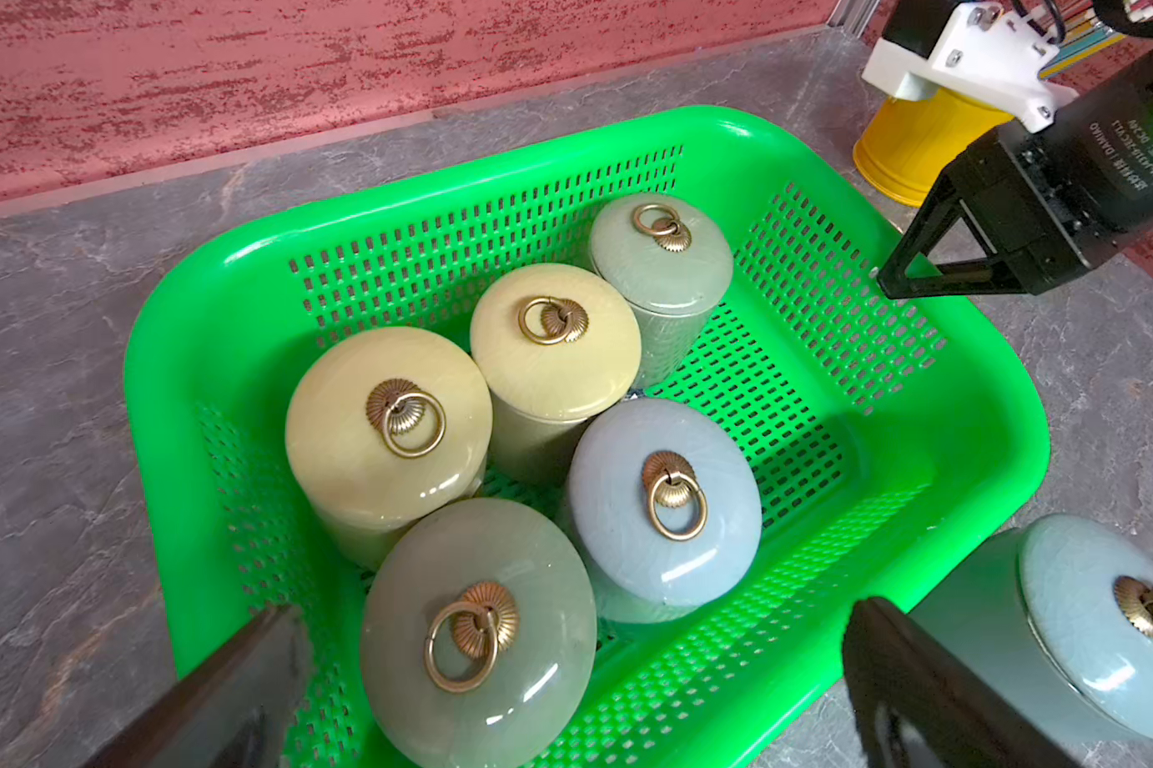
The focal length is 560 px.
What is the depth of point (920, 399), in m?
0.324
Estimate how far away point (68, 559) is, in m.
0.258
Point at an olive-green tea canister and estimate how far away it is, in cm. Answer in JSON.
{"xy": [478, 635], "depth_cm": 18.2}
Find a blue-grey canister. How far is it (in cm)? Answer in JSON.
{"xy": [664, 505], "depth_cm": 22.1}
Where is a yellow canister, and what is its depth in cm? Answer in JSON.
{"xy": [385, 428], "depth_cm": 21.7}
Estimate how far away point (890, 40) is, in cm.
28.6
